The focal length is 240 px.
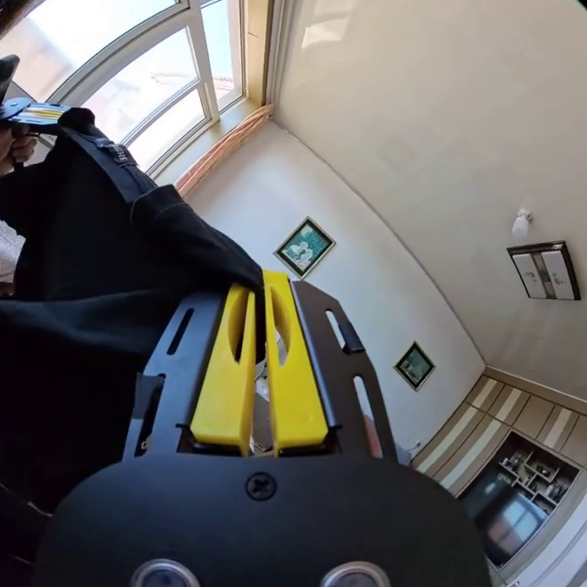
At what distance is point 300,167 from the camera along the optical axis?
291.3cm

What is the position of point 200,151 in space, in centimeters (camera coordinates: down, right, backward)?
(-166.0, -103.6, -242.7)

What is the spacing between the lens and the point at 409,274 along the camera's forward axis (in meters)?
3.225

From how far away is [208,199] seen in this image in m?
2.707

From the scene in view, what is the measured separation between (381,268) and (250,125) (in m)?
2.416

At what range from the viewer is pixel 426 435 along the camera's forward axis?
340.0cm

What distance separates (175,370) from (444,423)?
4899 mm

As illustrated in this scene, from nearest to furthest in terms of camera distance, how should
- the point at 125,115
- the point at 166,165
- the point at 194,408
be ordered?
the point at 194,408, the point at 125,115, the point at 166,165

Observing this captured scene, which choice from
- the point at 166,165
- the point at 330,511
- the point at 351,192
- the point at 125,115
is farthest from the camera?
the point at 351,192

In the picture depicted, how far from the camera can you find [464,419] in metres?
3.299

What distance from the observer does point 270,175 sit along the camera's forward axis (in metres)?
2.842

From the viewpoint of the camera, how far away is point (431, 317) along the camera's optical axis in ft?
10.856

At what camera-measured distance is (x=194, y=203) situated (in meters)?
2.596

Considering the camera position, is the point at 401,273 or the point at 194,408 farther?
the point at 401,273

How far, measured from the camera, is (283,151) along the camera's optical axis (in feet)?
9.363

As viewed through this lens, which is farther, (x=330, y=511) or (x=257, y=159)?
(x=257, y=159)

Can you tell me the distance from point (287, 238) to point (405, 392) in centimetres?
277.1

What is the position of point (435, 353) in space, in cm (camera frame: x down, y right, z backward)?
(88.0, 218.8, -334.4)

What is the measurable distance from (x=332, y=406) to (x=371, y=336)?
3283mm

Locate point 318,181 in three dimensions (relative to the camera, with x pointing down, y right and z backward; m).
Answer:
(-1.438, 0.341, -2.965)

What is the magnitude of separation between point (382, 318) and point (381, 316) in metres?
0.037

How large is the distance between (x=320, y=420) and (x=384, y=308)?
3.339 meters

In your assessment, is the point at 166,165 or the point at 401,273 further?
the point at 401,273
